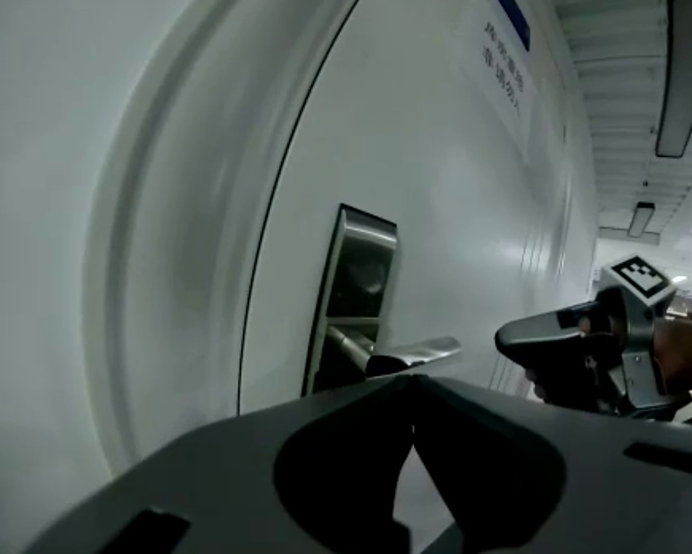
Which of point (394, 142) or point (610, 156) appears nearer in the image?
point (394, 142)

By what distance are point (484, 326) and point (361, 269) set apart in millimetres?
347

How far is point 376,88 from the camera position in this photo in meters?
0.203

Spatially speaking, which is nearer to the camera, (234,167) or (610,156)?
(234,167)

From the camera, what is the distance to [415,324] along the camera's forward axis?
30.3 cm

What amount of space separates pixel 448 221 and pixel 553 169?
62.6 cm

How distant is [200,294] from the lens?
0.163 meters

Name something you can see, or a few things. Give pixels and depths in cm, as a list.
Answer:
- handle (415, 356): 21.1 cm
- plate (353, 302): 23.2 cm

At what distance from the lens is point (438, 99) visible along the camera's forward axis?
24.6cm

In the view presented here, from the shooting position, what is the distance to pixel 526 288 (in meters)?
0.534

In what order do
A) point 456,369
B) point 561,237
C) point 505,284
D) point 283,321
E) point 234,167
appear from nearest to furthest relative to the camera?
point 234,167, point 283,321, point 456,369, point 505,284, point 561,237

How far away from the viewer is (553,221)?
601 millimetres

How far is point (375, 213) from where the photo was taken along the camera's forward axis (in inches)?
9.34

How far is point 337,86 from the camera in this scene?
0.185 m

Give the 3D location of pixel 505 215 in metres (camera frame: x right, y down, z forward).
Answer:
(0.309, -0.122, 0.391)

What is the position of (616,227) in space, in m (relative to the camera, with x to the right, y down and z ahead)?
(4.188, -0.733, 2.225)

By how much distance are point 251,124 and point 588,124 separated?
232.8 cm

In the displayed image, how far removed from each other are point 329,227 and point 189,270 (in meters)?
0.116
